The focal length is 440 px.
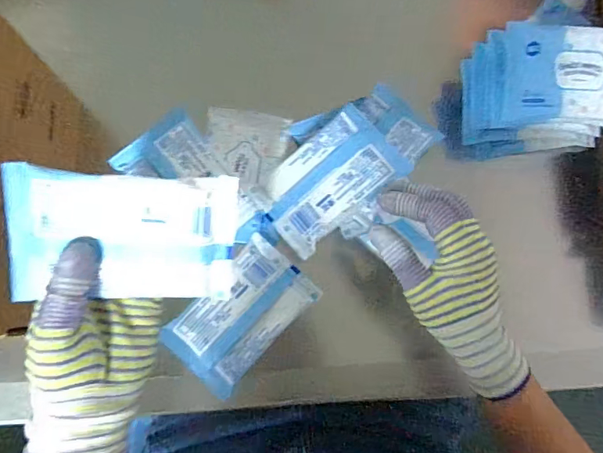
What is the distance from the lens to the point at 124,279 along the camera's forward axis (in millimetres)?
291

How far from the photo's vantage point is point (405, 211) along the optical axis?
0.34 m

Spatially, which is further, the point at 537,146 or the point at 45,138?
the point at 537,146

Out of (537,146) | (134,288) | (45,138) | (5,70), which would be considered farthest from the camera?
(537,146)

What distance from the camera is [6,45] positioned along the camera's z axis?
1.061ft

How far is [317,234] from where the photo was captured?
0.41 m

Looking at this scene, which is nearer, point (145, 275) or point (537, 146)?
point (145, 275)

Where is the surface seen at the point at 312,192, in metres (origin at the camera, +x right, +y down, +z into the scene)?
(0.010, -0.031, 0.415)

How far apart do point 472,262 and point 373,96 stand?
213 millimetres

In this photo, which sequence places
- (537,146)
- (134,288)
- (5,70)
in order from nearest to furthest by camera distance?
(134,288) → (5,70) → (537,146)

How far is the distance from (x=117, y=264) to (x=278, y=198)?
174 mm

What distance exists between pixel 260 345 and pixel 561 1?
0.55 metres

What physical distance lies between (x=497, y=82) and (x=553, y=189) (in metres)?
0.24

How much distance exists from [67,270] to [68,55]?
97.7cm

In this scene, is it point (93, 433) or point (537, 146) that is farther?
point (537, 146)

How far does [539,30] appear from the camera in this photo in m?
0.40

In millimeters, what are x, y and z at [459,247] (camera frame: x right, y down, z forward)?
(114, 16, 321)

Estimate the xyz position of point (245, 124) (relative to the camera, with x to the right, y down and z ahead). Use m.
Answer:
(-0.057, -0.101, 0.445)

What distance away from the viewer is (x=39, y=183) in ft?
0.85

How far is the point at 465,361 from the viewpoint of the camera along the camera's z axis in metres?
0.33

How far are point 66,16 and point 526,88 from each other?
1013mm

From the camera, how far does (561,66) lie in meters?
0.40

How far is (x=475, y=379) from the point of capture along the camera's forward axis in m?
0.33
